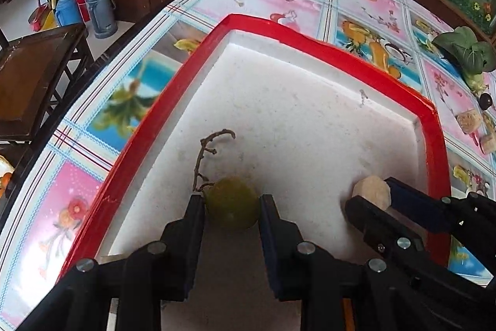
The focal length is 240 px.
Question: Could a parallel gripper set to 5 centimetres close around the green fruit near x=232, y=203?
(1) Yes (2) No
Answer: 1

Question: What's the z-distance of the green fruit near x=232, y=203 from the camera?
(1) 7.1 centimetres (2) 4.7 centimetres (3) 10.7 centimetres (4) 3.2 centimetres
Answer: 3

